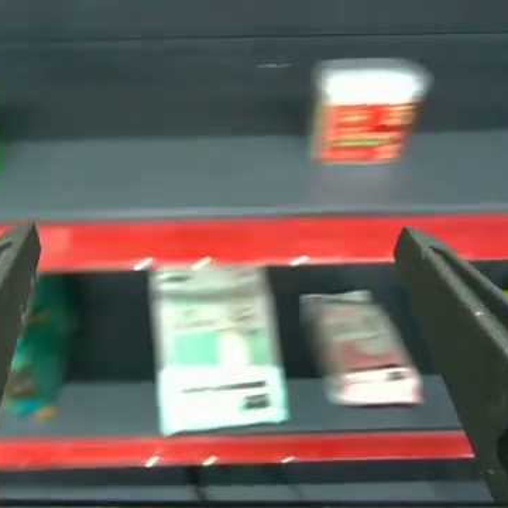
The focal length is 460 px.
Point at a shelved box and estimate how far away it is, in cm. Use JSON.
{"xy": [366, 110], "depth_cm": 42.3}
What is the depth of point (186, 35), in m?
0.622
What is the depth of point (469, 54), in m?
0.618
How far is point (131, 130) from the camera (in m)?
0.544
